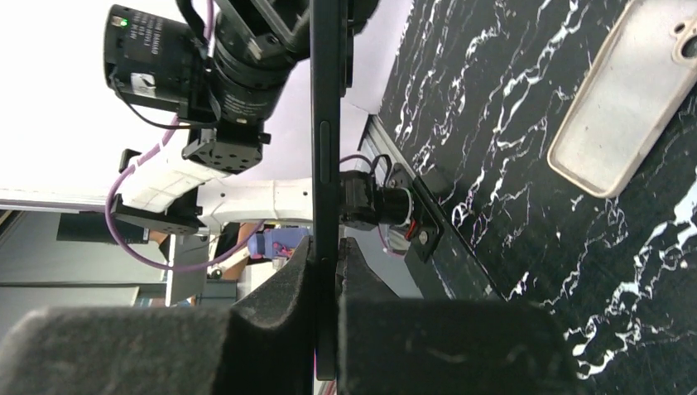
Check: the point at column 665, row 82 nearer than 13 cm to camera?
no
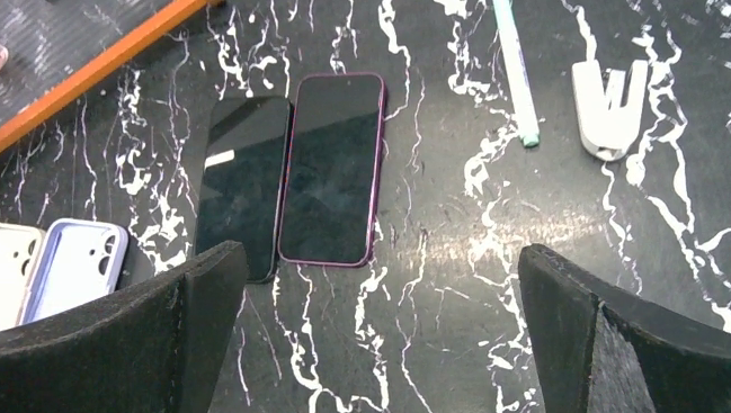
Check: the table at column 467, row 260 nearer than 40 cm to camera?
yes
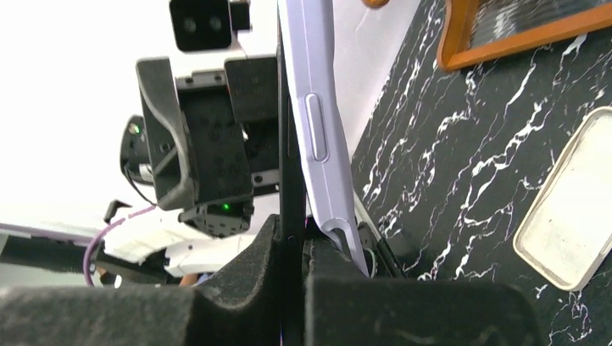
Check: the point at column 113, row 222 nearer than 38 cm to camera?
no
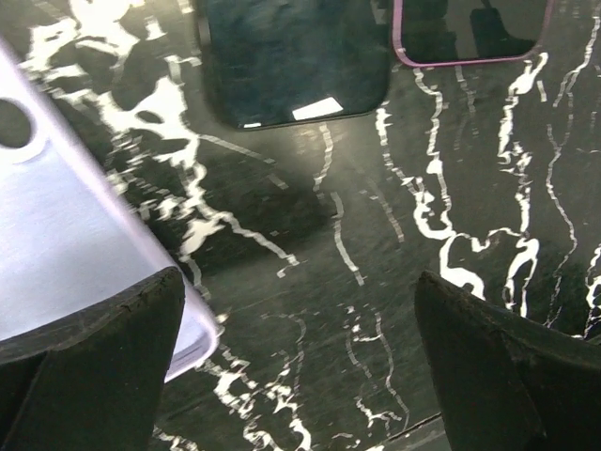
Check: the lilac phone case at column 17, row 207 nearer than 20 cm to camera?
yes
